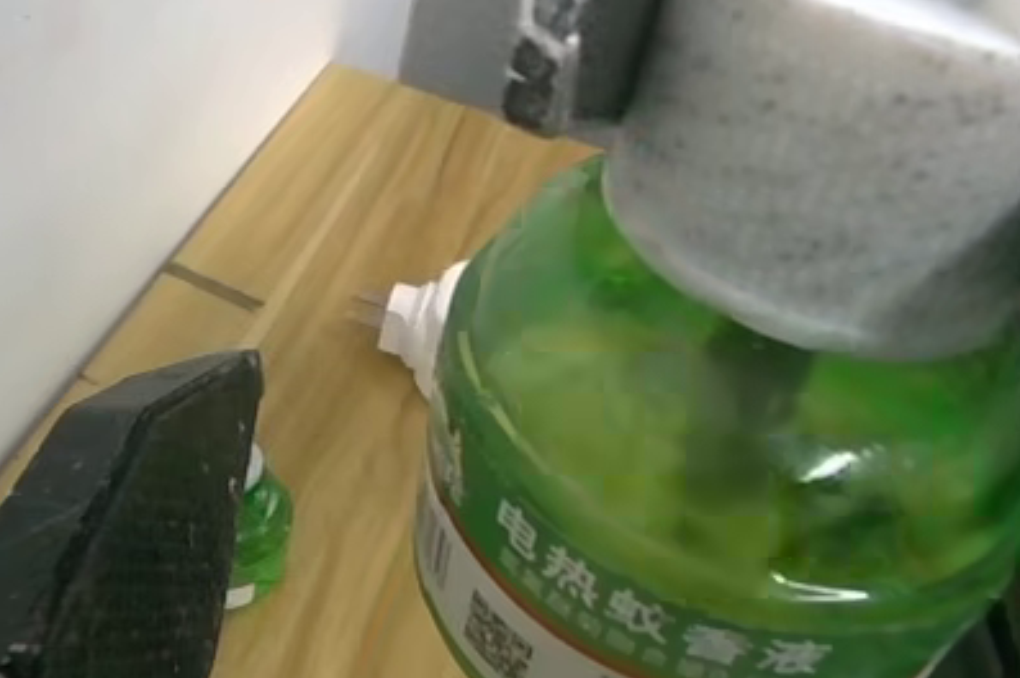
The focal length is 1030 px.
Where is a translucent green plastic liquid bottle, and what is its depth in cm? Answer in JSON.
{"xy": [707, 540], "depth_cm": 6.8}
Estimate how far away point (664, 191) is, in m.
0.064
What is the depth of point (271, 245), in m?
0.471
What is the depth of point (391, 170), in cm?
54.5
